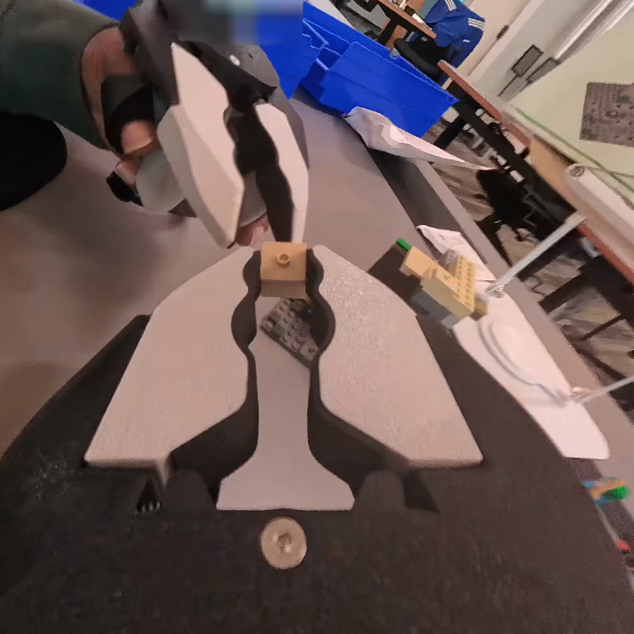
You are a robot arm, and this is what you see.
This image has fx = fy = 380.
Need depth of the spot at column 528, row 16 from the camera.
(A) 4104 mm (B) 2929 mm
(A)
Where along the depth axis is the spot at column 433, row 415, counting from the camera?
(A) 167 mm (B) 75 mm (C) 50 mm (D) 112 mm
(B)
Work out how far the spot at column 411, row 49 is from the camera's viewpoint.
(A) 3398 mm (B) 885 mm (C) 1734 mm (D) 451 mm
(A)
The spot at column 313, row 464 vs the spot at column 146, row 345: is the first one farther from the camera?
(A) Yes (B) No
(A)
What distance is the spot at column 200, row 317 from the camera at?
(A) 52 mm (B) 92 mm
(B)
So how far is the spot at column 528, row 16 from the spot at column 433, row 415?
(A) 10007 mm (B) 5746 mm
(B)
how far away is the spot at column 199, row 417 from the camera in this shot
(A) 47 mm (B) 31 mm (C) 71 mm
(C)
